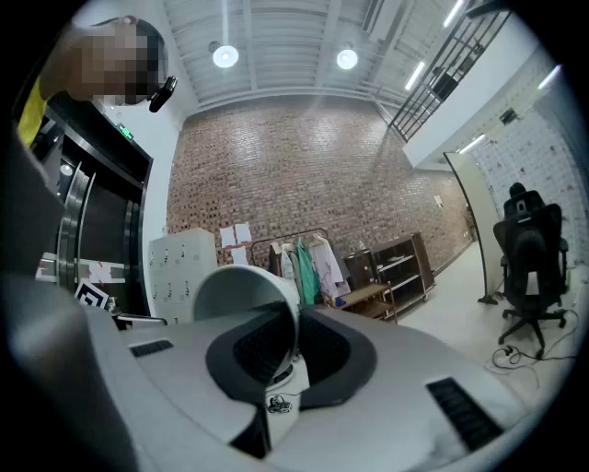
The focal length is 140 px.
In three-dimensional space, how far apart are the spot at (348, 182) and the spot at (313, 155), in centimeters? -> 77.9
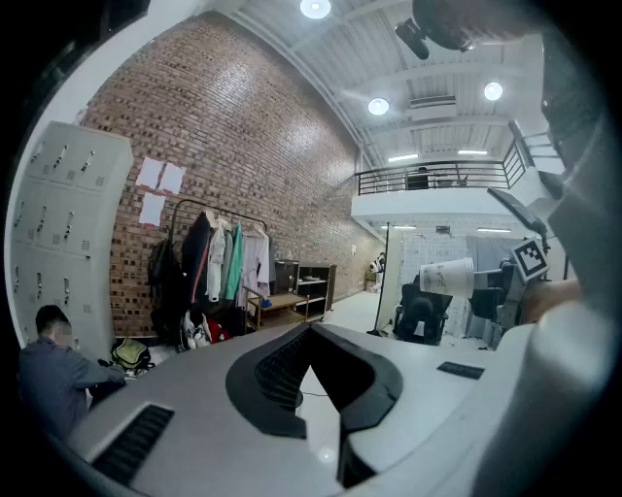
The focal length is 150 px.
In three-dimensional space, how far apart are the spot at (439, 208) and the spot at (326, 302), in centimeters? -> 317.1
